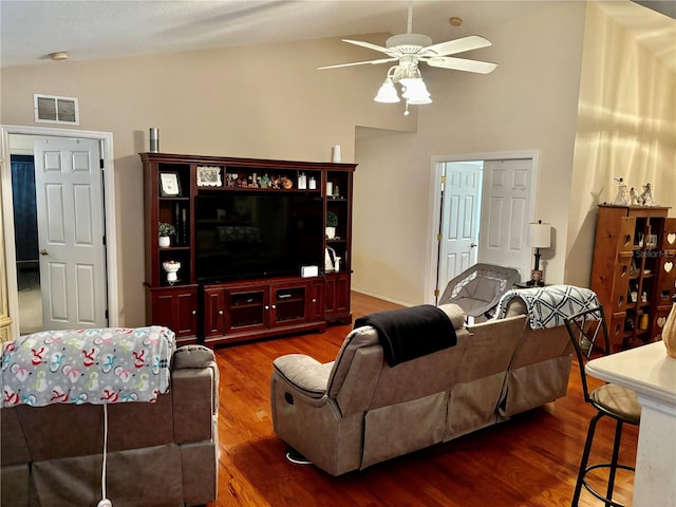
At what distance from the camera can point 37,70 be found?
421 centimetres

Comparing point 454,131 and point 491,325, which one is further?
point 454,131

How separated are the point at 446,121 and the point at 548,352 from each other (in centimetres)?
366

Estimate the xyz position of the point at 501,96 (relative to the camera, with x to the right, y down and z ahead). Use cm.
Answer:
(183, -176, 548)

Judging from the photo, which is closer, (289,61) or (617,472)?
(617,472)

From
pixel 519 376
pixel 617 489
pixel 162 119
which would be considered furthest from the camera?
pixel 162 119

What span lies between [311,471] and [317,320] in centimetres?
283

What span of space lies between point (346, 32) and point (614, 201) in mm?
3497

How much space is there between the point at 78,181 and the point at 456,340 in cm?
395

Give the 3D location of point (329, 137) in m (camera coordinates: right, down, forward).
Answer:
(-0.11, -1.39, 5.86)

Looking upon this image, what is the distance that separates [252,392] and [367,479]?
1428 millimetres

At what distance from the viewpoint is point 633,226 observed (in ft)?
16.0

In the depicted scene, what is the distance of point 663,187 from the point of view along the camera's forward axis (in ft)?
19.8

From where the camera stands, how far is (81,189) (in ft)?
15.5

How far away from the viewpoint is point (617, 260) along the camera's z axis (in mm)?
4848

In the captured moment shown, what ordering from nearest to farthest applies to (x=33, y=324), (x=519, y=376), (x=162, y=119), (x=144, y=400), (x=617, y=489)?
(x=144, y=400) → (x=617, y=489) → (x=519, y=376) → (x=162, y=119) → (x=33, y=324)

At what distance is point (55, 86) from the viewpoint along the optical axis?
14.1 feet

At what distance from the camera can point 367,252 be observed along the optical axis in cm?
759

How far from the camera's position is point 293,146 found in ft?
18.4

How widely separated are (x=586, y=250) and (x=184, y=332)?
4.21 metres

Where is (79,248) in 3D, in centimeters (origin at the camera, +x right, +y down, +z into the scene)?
(-255, -5, 481)

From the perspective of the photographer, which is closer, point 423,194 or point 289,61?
point 289,61

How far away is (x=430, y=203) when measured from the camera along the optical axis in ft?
21.0
